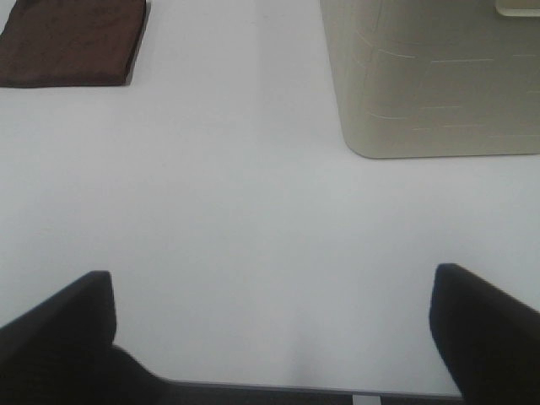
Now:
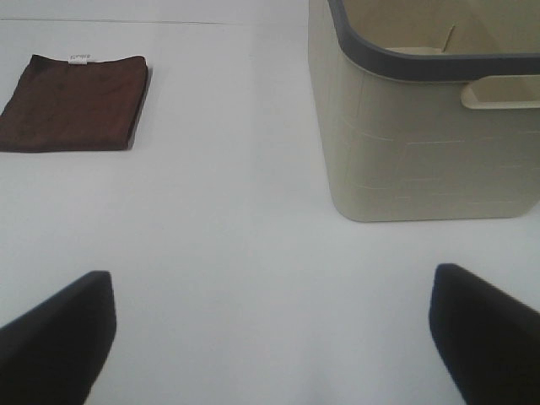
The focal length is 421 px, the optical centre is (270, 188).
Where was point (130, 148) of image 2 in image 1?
[128, 83]
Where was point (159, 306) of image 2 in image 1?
[163, 243]
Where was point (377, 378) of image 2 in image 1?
[389, 313]
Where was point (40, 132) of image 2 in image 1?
[34, 67]
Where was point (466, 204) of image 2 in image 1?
[487, 137]
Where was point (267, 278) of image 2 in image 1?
[274, 215]
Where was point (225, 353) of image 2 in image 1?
[232, 288]
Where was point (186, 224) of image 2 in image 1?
[189, 161]
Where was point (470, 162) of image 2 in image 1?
[497, 85]
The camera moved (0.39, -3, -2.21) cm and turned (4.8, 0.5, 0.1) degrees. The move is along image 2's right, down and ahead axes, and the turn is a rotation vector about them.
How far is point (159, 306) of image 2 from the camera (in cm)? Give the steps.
Same point in image 1: (163, 243)
Lens distortion: small
With the camera's turn undone = (163, 243) rotated by (-4.8, -0.5, -0.1) degrees = (158, 280)
Disparity in y = 280 - 306 = -26 px
Pixels from centre = 280 - 188 = 92 px
Depth = (focal length * move down - pixels from centre * move ahead) / disparity = (421 * (-3) - 92 * (-2.21)) / (-26) = (-1263 - (-203.32)) / (-26) = -1059.68 / (-26) = 40.8 cm
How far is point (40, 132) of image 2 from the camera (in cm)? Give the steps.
Same point in image 1: (34, 67)
Lens distortion: small
With the camera's turn undone = (34, 67) rotated by (-4.8, -0.5, -0.1) degrees = (34, 104)
Disparity in y = 104 - 132 = -28 px
Pixels from centre = 104 - 188 = -84 px
Depth = (focal length * move down - pixels from centre * move ahead) / disparity = (421 * (-3) - (-84) * (-2.21)) / (-28) = (-1263 - 185.64) / (-28) = -1448.64 / (-28) = 51.7 cm
